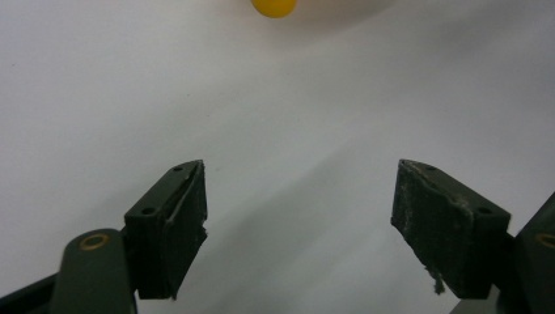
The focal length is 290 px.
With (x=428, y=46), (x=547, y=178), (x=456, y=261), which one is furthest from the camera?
(x=428, y=46)

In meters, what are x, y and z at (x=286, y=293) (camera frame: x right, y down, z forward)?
(0.004, 0.058, 0.121)

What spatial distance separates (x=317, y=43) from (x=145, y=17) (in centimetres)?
10.8

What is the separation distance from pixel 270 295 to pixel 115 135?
108mm

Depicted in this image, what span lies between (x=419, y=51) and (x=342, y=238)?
0.425 feet

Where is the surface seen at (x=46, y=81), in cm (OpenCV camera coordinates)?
(-12.6, -4.1, 15.3)

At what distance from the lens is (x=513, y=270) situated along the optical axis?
0.202ft

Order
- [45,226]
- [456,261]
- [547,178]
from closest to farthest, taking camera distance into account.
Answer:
[456,261] → [45,226] → [547,178]

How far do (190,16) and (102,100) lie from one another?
7.5cm

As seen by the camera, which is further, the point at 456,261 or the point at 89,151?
the point at 89,151

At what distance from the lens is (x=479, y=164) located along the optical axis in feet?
0.496

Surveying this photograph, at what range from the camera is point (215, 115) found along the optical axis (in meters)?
0.152

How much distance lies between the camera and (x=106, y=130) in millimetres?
145

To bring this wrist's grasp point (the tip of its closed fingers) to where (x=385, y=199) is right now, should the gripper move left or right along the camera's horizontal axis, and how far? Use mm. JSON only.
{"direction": "right", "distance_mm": 44}

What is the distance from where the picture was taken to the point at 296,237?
0.131m

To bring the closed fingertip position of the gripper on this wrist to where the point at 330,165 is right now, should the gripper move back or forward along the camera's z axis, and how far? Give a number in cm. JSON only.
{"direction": "forward", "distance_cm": 3.2}

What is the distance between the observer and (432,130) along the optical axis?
15.7 centimetres

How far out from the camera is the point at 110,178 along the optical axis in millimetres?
135

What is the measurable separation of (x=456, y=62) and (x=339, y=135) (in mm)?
97

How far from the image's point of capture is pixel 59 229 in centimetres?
12.5

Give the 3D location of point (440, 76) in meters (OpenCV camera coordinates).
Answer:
(0.099, -0.049, 0.172)

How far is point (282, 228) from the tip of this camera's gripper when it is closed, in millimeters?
32

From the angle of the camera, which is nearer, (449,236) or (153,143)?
(449,236)

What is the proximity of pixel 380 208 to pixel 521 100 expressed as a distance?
118mm

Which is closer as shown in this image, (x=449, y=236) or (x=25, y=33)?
(x=449, y=236)

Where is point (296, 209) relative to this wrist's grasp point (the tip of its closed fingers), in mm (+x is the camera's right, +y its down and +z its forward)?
(-1, 18, 22)

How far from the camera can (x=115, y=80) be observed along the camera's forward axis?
6.16 inches
